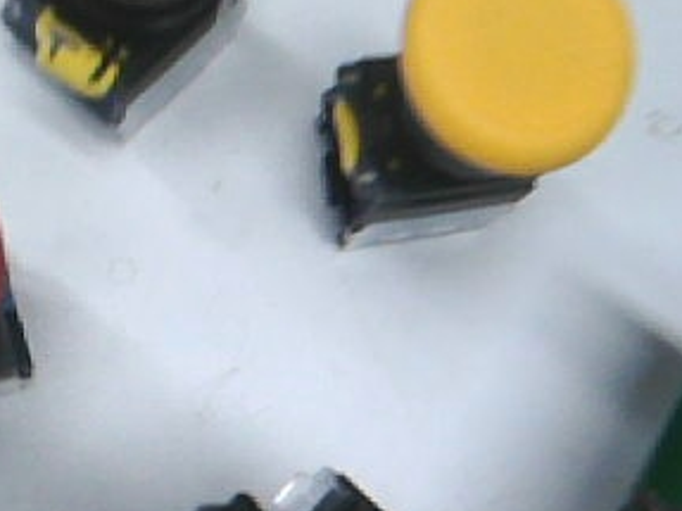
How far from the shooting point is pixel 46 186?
23.9 centimetres

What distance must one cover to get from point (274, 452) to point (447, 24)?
10.0 cm

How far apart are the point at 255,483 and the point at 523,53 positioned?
0.105 m

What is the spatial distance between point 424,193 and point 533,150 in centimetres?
3.7

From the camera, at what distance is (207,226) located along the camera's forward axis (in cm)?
24.4

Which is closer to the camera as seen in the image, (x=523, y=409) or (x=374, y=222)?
(x=374, y=222)

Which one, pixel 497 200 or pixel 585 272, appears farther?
pixel 585 272

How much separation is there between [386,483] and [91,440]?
0.060 metres

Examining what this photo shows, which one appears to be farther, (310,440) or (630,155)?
(630,155)

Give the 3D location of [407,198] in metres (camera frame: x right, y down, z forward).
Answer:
(0.012, -0.010, 0.215)

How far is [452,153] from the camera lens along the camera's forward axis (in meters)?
0.188

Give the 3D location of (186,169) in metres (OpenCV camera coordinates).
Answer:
(-0.032, -0.017, 0.245)

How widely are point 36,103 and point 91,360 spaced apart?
0.053 m

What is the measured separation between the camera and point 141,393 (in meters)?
0.235

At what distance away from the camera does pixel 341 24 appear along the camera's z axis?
25.9 centimetres

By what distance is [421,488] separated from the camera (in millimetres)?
244

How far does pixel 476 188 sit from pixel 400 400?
0.053 m

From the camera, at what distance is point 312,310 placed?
0.805 feet

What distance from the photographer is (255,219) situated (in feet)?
0.808

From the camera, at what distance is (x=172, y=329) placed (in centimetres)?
23.8

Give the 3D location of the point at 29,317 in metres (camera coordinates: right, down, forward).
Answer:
(-0.060, 0.012, 0.233)
